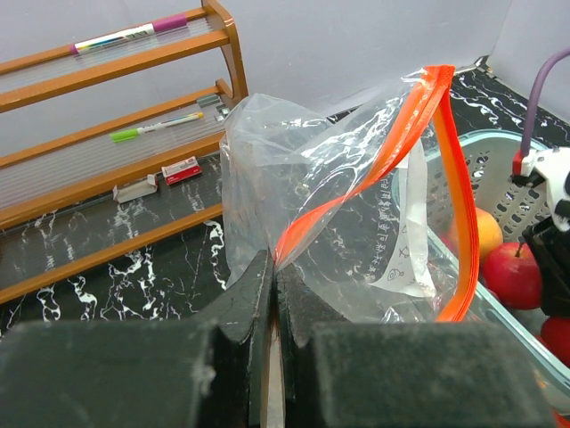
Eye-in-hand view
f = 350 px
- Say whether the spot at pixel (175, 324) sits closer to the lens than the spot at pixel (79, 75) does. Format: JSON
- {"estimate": true}
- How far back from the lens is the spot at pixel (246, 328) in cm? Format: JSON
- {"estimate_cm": 7}
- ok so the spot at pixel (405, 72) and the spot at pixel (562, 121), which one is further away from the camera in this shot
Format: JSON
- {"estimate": "spot at pixel (405, 72)"}
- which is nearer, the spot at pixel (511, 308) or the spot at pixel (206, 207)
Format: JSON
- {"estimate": "spot at pixel (511, 308)"}
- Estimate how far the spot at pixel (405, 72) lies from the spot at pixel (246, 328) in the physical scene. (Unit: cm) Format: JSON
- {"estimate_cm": 85}
